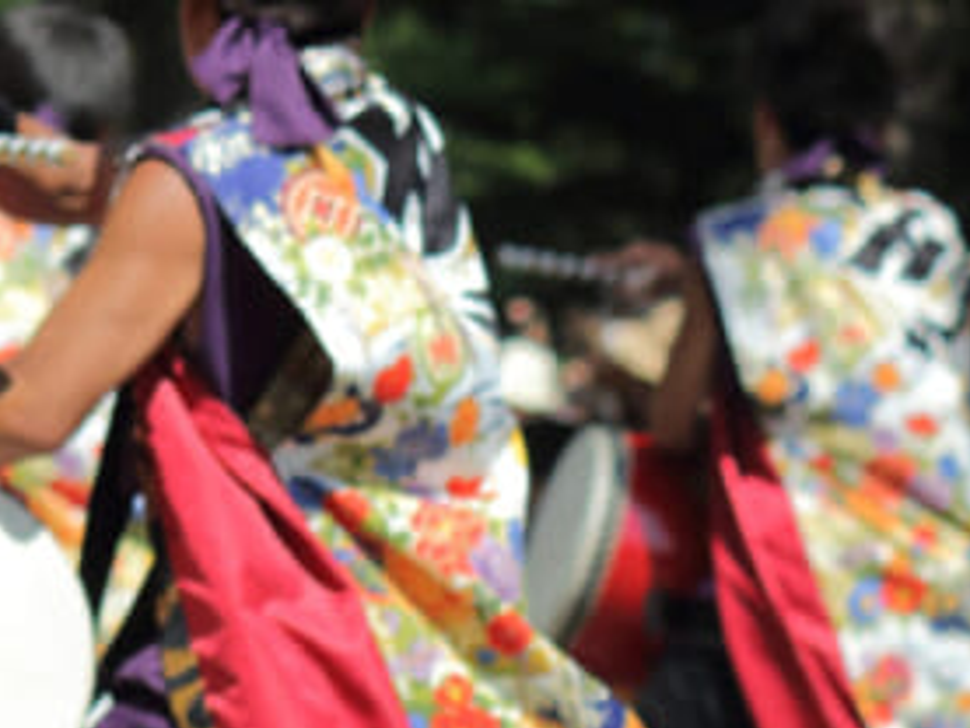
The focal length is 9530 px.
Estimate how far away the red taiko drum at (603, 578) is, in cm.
1428.9
